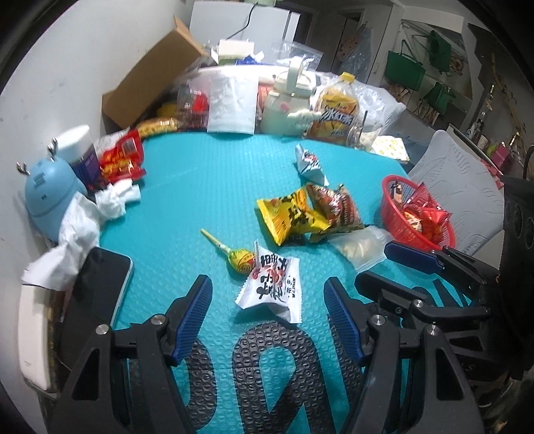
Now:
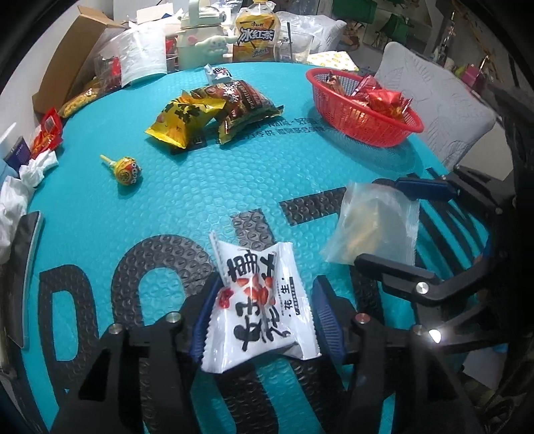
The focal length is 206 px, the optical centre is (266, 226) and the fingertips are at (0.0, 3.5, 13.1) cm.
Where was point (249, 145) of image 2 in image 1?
[332, 249]
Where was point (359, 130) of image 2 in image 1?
[409, 243]
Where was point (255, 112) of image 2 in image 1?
[345, 226]
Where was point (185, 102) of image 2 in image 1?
[300, 207]
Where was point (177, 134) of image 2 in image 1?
[280, 227]
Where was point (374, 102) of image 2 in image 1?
[425, 220]
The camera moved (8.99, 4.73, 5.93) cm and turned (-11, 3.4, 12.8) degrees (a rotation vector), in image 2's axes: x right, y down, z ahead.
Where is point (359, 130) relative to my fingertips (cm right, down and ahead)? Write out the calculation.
Same point in image 1: (409, 243)
Lens distortion: too large to triangulate
Depth ≈ 20.5 cm
Right of the camera ≈ 11.0 cm
Down from the camera ≈ -11.3 cm
From the fingertips = (right, down, depth) - fingertips = (11.0, -11.3, 20.5) - (0.0, 3.5, 13.1) = (11.0, -14.8, 7.4) cm
If I closed now, would that point be between the fingertips? no
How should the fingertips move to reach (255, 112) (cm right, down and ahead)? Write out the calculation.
Same point in image 1: (345, 226)
Lens distortion: too large to triangulate
Depth ≈ 19.4 cm
Right of the camera ≈ -1.2 cm
Down from the camera ≈ -12.1 cm
From the fingertips = (right, down, depth) - fingertips = (-1.2, -12.1, 19.4) - (0.0, 3.5, 13.1) = (-1.2, -15.6, 6.3) cm
If I closed now, would that point be between the fingertips? no
